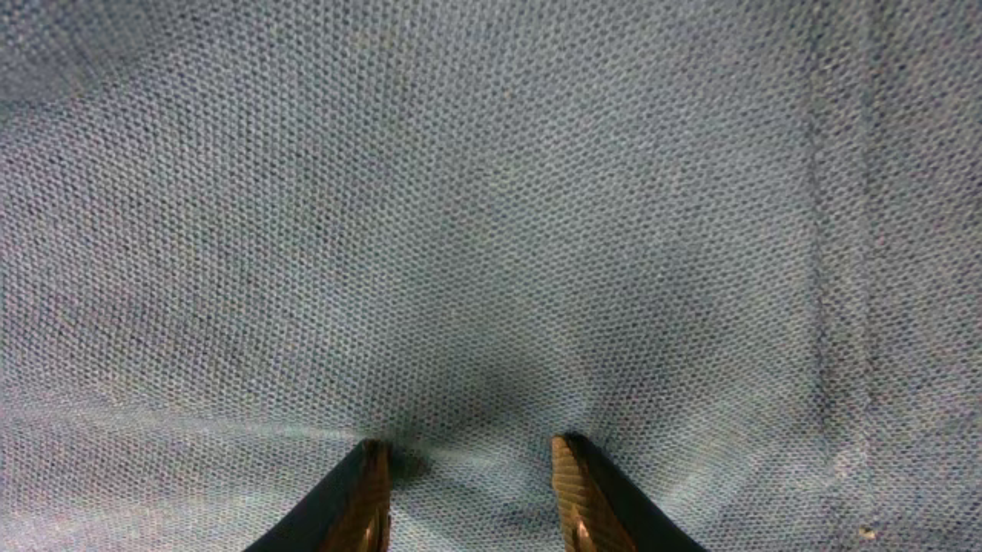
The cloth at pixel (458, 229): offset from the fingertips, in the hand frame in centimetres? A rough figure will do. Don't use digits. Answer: zero centimetres left, then five centimetres up, then zero centimetres forward
